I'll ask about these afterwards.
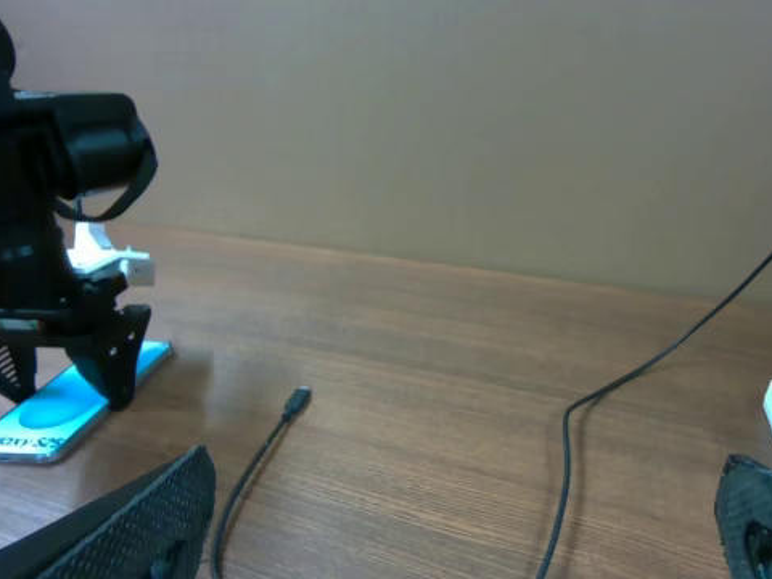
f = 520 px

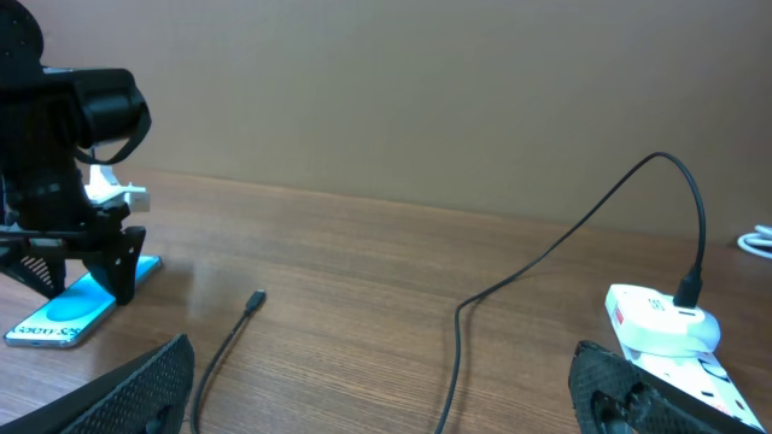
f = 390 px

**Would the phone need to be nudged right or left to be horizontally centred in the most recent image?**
Right

